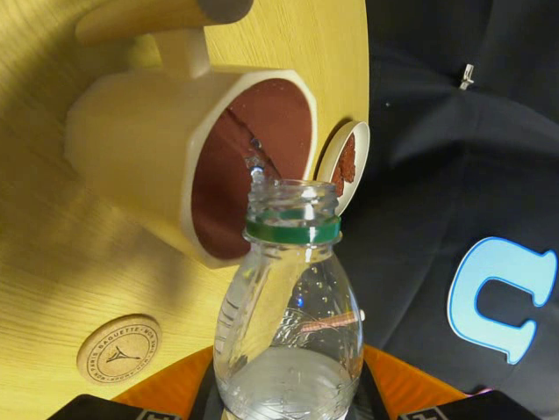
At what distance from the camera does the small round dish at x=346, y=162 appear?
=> About 19.9 inches
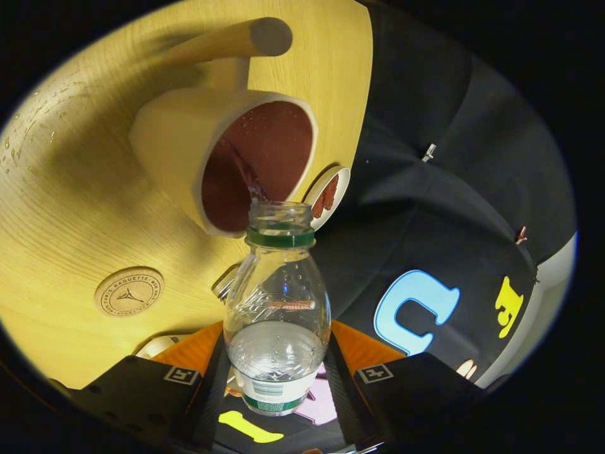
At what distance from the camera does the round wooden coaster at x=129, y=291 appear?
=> About 7.1 inches
